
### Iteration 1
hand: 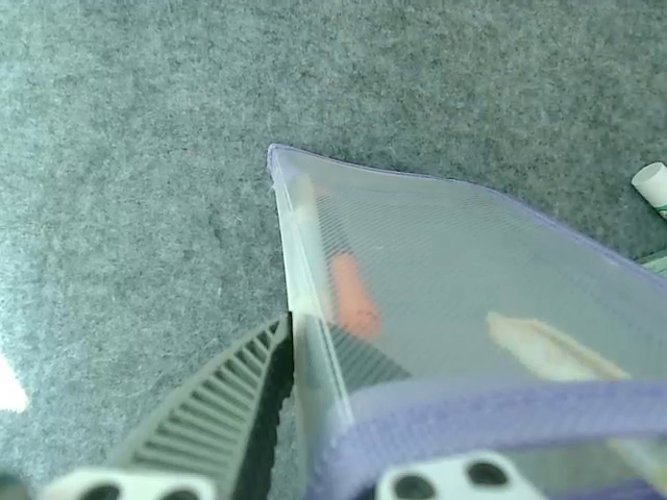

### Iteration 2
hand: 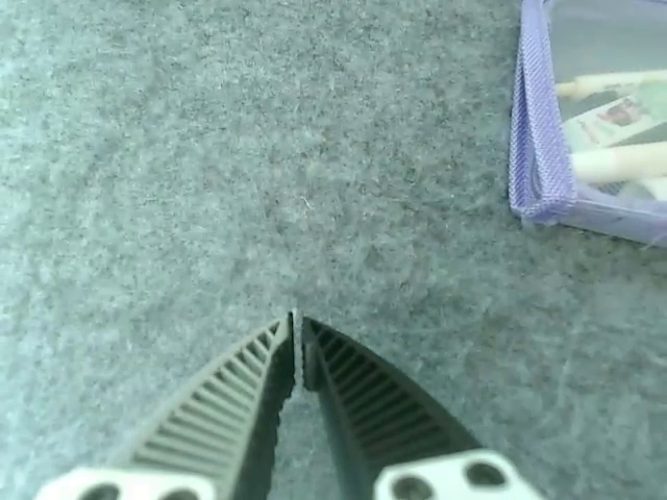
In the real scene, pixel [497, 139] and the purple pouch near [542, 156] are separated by 36mm, point to point.
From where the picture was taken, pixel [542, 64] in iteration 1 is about 297mm away.
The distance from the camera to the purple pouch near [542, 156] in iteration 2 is 157mm.
